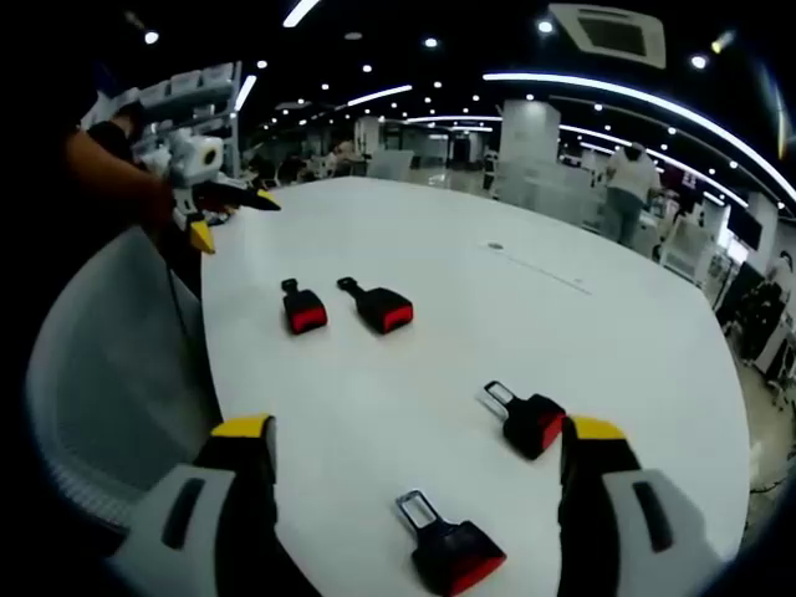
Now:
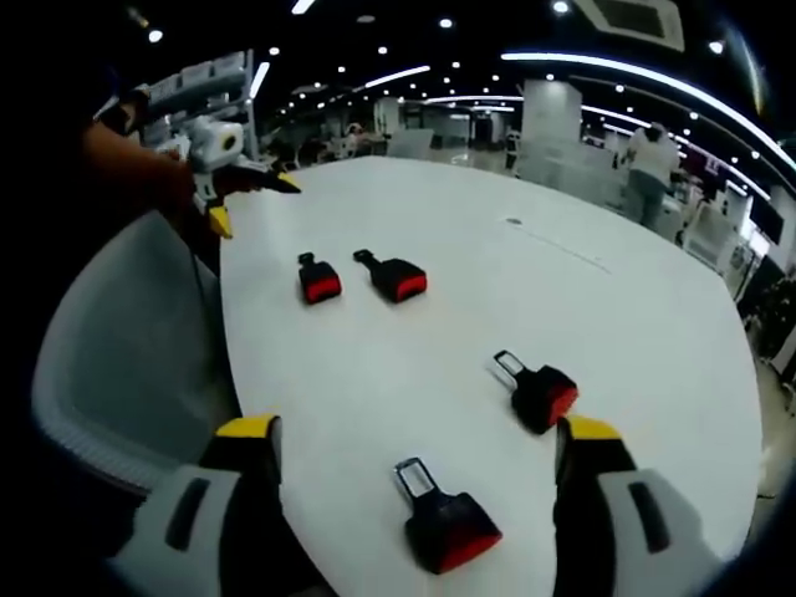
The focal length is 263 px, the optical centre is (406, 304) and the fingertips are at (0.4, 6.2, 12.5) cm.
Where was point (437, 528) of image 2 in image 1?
[443, 556]
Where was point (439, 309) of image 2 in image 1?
[425, 339]
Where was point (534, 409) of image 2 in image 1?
[526, 437]
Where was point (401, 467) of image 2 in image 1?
[402, 500]
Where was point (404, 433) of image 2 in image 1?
[398, 465]
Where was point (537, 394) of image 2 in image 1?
[529, 422]
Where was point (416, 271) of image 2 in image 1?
[402, 301]
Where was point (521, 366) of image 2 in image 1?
[511, 395]
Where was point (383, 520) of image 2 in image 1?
[388, 552]
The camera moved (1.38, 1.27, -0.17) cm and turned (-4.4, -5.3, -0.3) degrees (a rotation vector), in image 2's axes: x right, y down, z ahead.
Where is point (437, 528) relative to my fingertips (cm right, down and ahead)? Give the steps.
Same point in image 1: (443, 556)
Lens distortion: too large to triangulate
Depth by eye ≈ 11.1 cm
Right of the camera ≈ 1.8 cm
Down from the camera ≈ 13.1 cm
Offset = (right, down, depth) − fingertips = (1.8, 13.1, 11.1) − (0.4, 6.2, 12.5) = (1.4, 6.9, -1.4) cm
Would closing now pinch that exact spot? no
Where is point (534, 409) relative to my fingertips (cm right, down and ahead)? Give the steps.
Same point in image 1: (526, 437)
Lens distortion: too large to triangulate
Depth by eye ≈ 17.9 cm
Right of the camera ≈ 10.1 cm
Down from the camera ≈ 8.4 cm
Offset = (right, down, depth) − fingertips = (10.1, 8.4, 17.9) − (0.4, 6.2, 12.5) = (9.7, 2.2, 5.4) cm
Would closing now pinch that exact spot? no
